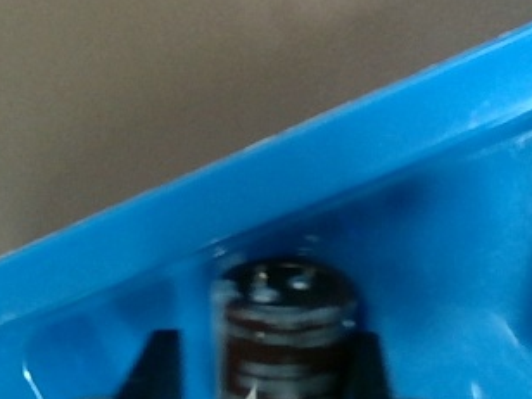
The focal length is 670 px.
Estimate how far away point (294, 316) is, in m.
0.129
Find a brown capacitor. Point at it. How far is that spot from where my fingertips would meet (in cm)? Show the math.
Where the fingertips would meet: at (262, 391), depth ~ 16.4 cm
Brown capacitor: at (280, 382), depth ~ 13.2 cm
Ahead = object depth - fingertip depth = 13.2 - 16.4 = -3.2 cm
Right of the fingertips ~ 0.6 cm
Down from the fingertips ~ -1.4 cm
Straight-line distance = sqrt(ahead**2 + right**2 + down**2) = sqrt((-3.2)**2 + 0.6**2 + (-1.4)**2) = 3.5 cm
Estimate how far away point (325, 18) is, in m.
0.147
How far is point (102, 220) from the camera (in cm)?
12.6
